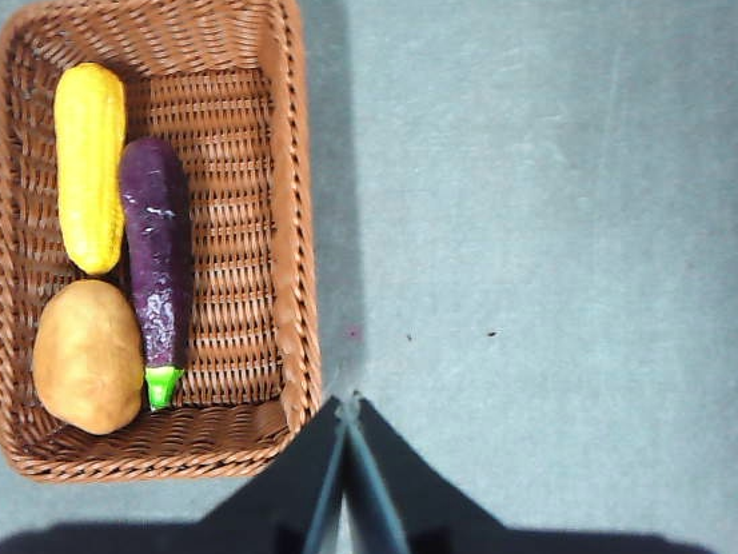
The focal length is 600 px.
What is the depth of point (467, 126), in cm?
40.5
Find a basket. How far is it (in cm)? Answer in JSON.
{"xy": [238, 136], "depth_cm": 41.0}
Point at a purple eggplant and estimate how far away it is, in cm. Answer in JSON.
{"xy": [158, 263], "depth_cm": 36.6}
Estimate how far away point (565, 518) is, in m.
0.379
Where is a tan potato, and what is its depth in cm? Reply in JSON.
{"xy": [88, 357], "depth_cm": 34.3}
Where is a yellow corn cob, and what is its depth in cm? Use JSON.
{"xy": [91, 163], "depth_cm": 37.4}
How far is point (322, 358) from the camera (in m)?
0.401
